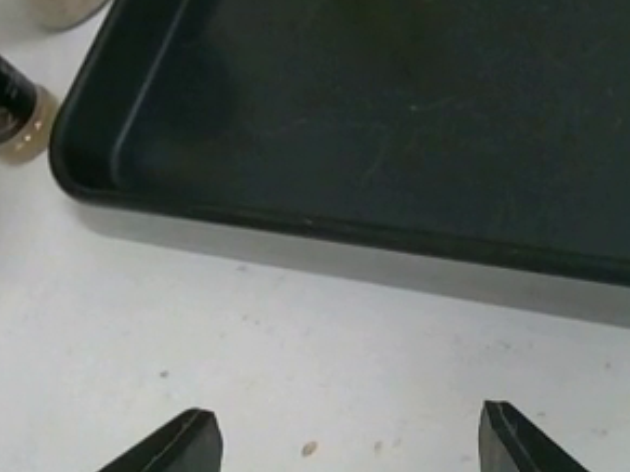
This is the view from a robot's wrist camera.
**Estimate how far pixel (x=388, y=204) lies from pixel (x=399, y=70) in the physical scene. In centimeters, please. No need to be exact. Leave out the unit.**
6

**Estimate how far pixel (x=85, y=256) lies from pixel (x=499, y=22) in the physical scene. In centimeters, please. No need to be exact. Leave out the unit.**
19

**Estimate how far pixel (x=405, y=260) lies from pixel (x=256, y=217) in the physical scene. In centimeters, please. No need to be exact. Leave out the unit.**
6

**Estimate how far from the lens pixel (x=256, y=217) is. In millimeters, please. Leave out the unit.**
310

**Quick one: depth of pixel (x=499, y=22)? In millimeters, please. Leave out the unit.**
323

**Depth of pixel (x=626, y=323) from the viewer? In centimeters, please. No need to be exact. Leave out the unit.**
25

